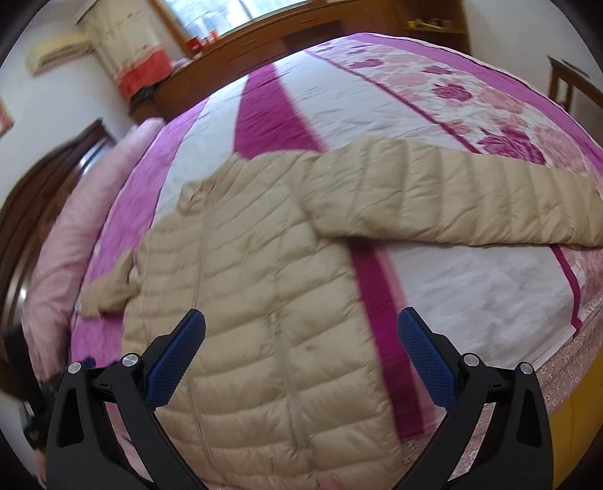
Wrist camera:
<question>Tell me: point (126, 226) or point (329, 118), which is nearer the camera?</question>
<answer>point (329, 118)</answer>
<question>Point (241, 287) or point (239, 153): which one is nearer the camera?</question>
<answer>point (241, 287)</answer>
<question>Give the pixel coordinates of the jacket.</question>
<answer>(245, 301)</answer>
